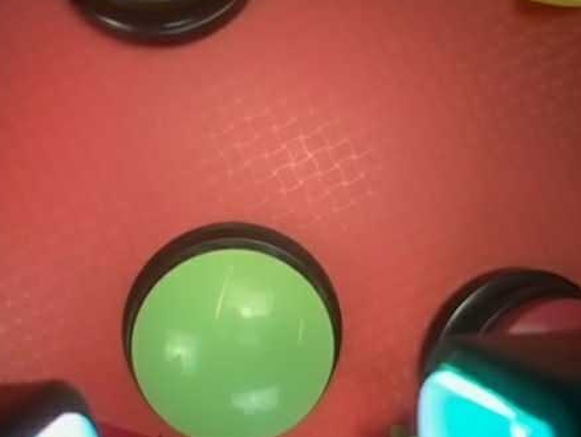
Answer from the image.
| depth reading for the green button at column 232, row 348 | 0.147 metres |
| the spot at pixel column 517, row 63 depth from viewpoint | 0.198 metres |
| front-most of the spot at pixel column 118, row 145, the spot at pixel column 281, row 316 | the spot at pixel column 281, row 316 |
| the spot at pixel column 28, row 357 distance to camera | 0.167 metres |
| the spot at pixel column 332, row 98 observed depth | 0.186 metres |
